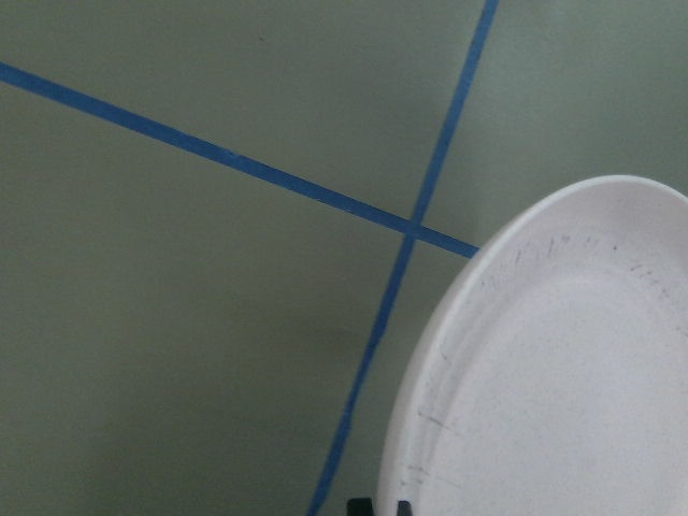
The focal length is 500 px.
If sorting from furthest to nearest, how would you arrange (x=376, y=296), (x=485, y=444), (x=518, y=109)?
(x=518, y=109) → (x=376, y=296) → (x=485, y=444)

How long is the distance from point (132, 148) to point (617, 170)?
36.1 cm

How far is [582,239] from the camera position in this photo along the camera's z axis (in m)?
0.21

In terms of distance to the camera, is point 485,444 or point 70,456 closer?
point 485,444

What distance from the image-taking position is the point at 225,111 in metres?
0.31

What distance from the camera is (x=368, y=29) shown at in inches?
13.27

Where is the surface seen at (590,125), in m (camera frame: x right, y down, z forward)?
(0.193, -0.106, 0.391)

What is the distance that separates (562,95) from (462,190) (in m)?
0.11

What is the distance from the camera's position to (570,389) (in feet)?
0.71

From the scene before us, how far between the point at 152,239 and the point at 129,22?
5.09 inches

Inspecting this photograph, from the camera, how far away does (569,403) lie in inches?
8.49

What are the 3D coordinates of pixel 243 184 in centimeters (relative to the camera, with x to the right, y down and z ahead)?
(-6.4, -4.9, 31.8)

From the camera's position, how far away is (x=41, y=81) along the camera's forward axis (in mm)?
284

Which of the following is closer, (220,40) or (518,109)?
(220,40)

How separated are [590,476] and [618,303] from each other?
7.7 cm

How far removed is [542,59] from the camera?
37.6 cm

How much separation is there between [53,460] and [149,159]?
0.616ft

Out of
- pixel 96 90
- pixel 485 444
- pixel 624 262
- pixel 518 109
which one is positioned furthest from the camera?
pixel 518 109

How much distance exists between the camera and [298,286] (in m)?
0.33

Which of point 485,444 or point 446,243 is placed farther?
point 446,243

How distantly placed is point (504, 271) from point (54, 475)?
283 millimetres

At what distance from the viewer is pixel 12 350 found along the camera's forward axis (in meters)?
0.28

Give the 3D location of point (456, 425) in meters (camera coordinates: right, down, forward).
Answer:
(0.041, 0.061, 0.185)
